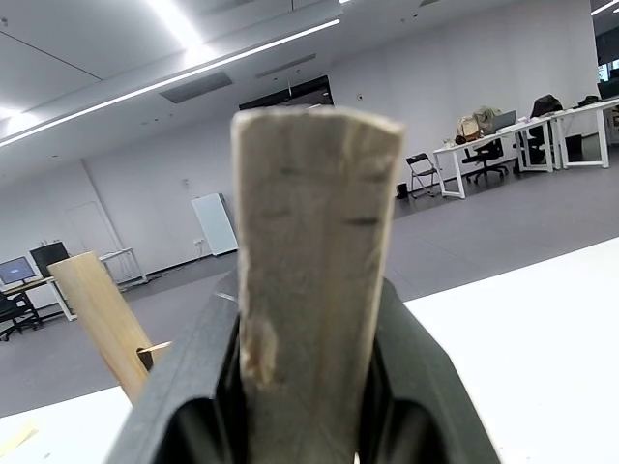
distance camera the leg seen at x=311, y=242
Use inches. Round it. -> 2 inches
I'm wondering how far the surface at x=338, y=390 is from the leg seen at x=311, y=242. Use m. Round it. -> 0.03 metres
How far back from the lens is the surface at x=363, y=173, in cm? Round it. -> 5 centimetres
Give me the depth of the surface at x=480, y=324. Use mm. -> 350 millimetres
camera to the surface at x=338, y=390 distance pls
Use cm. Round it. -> 6 centimetres
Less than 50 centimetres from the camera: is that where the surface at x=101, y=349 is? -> yes
